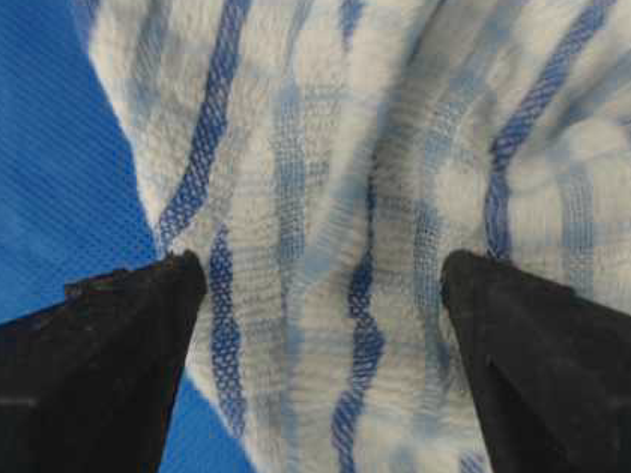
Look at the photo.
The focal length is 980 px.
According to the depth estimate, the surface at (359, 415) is 6.7 inches from the camera.
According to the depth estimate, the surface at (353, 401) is 6.6 inches from the camera.
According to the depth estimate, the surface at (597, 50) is 6.6 inches from the camera.
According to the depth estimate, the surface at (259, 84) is 6.5 inches from the camera.
